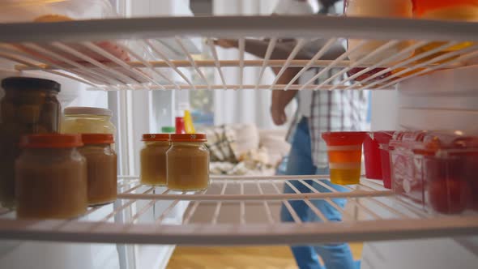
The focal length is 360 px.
> What's the distance to the jar lid at (50, 141) from the camera position? Answer in a sentence.
From the look of it, the jar lid at (50, 141) is 31.8 cm from the camera.
> Tell me how wide the glass jar at (51, 177) is. Answer in a sentence.
The physical width of the glass jar at (51, 177) comes out to 6.2 cm.
> Let me know the length of the jar with dark contents at (100, 168). Answer in a sentence.
Physically, the jar with dark contents at (100, 168) is about 7.4 cm in length.
> I need the length of the jar lid at (50, 141). Answer in a sentence.
The maximum extent of the jar lid at (50, 141) is roughly 5.3 cm.
